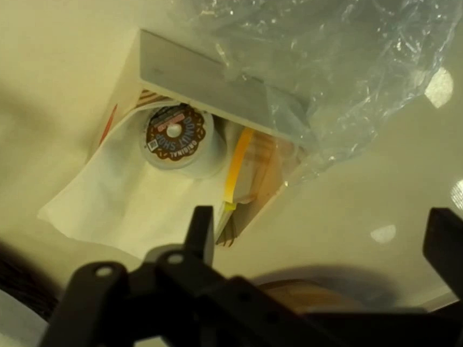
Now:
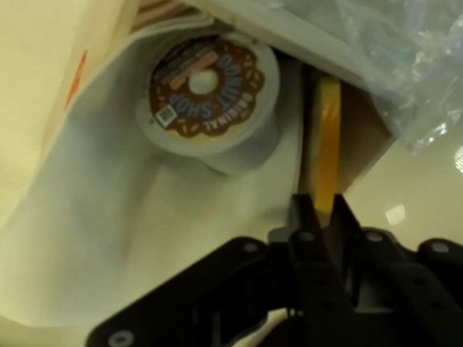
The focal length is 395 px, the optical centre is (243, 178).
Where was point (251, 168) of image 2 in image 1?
[219, 172]
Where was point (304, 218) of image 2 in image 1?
on the gripper
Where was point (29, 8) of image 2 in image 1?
[110, 57]
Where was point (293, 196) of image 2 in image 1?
moved
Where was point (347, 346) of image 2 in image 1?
on the gripper
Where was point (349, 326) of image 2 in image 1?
on the gripper
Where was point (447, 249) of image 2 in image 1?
on the gripper
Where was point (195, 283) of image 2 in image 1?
on the gripper
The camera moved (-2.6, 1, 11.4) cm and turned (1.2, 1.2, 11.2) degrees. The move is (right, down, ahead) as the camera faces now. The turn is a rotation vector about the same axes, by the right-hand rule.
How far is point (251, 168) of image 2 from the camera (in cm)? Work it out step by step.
Match in image 1: (219, 172)
Lens distortion: small
Without the rotation = (219, 172) rotated by (-1.2, -1.2, -11.2) degrees = (211, 186)
Disparity in x = 211 - 251 = -40 px
Pixels from centre = 211 - 243 = -32 px
Depth = (focal length * move right - pixels from centre * move ahead) / disparity = (395 * (-2.6) - (-32) * 11.4) / (-40) = (-1027 - (-364.8)) / (-40) = -662.2 / (-40) = 16.6 cm
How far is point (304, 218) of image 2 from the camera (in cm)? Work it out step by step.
Match in image 1: it moves with the camera, so can't triangulate
Depth by eye ~ 14.4 cm
